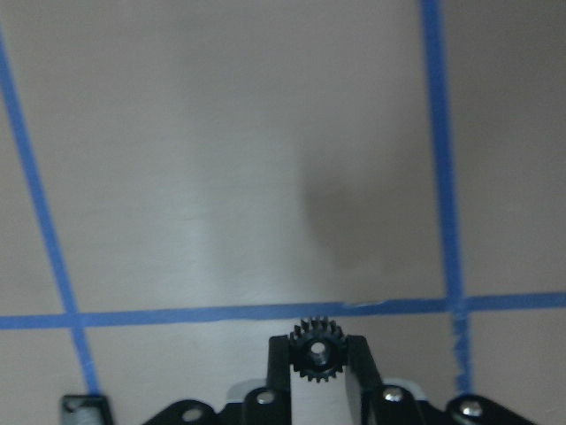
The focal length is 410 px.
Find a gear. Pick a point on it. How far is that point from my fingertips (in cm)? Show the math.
Where the fingertips would meet: pixel (317, 361), depth ≈ 16.0 cm
Gear: pixel (319, 350), depth ≈ 15.2 cm
Forward = object depth - fingertip depth = 15.2 - 16.0 = -0.8 cm
Right of the fingertips ≈ 0.0 cm
Down from the fingertips ≈ -0.7 cm
Distance = sqrt(forward^2 + right^2 + down^2) = sqrt((-0.8)^2 + 0.0^2 + (-0.7)^2) = 1.1 cm
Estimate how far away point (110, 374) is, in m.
0.275
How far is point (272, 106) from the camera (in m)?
0.222
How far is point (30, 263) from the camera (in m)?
0.262
